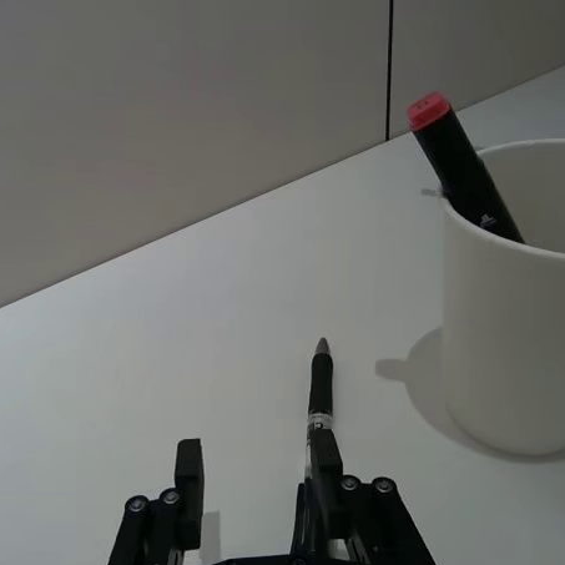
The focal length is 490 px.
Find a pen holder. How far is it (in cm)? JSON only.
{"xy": [539, 336], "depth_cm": 17.0}
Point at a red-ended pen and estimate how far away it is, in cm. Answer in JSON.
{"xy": [469, 190], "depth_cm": 17.6}
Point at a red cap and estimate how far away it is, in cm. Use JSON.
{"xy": [433, 105], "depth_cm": 16.0}
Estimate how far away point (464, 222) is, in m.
0.167
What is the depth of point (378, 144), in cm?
50.2
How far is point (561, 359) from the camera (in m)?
0.173
